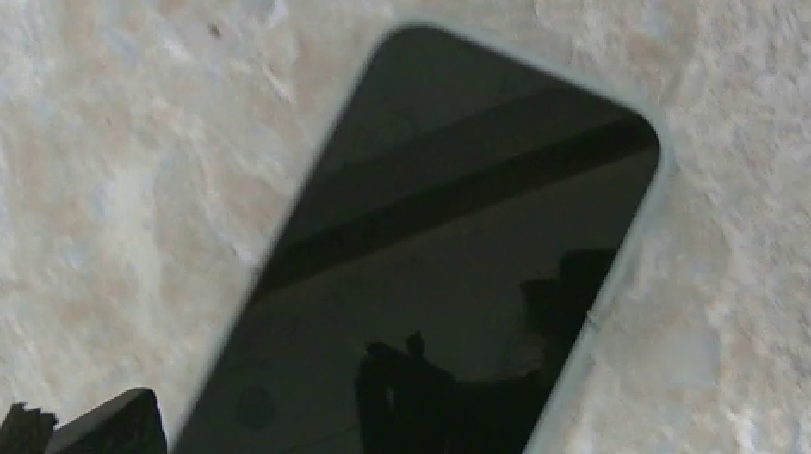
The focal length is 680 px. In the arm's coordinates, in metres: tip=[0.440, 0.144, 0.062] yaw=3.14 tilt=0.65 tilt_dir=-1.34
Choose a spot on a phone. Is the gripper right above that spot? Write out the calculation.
Phone: pixel (359, 429)
Going straight down, the gripper lands at: (529, 387)
Error right in the image ≈ -0.036 m
Error up in the image ≈ -0.009 m
Image right, in the arm's axes = (cos(yaw), sin(yaw)) = (cos(3.14), sin(3.14)) = (-1.000, 0.002)
Image up, in the arm's axes = (-sin(yaw), cos(yaw)) = (-0.002, -1.000)
Move = error right · image right + error up · image up = -0.036 · (-1.000, 0.002) + (-0.009) · (-0.002, -1.000) = (0.036, 0.009) m
Target = tip + move = (0.440, 0.144) + (0.036, 0.009) = (0.476, 0.153) m
Length of the move = √(0.036² + 0.009²) = 0.037 m
Lined up (within 0.02 m)? 0.037 ≥ 0.02, so no
